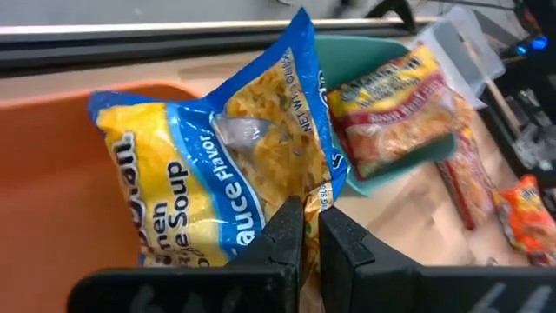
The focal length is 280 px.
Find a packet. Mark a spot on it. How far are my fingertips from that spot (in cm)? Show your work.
Where the fingertips would meet: at (306, 208), depth ≈ 11.0 cm
Packet: at (222, 152), depth ≈ 12.1 cm
Ahead = object depth - fingertip depth = 12.1 - 11.0 = 1.1 cm
Right of the fingertips ≈ -3.5 cm
Down from the fingertips ≈ -2.2 cm
Total distance = √(ahead² + right² + down²) = √(1.1² + (-3.5)² + (-2.2)²) = 4.3 cm
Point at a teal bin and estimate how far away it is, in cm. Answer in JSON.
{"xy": [352, 56], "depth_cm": 30.5}
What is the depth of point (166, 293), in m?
0.036
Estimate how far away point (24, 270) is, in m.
0.159
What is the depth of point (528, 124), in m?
0.660
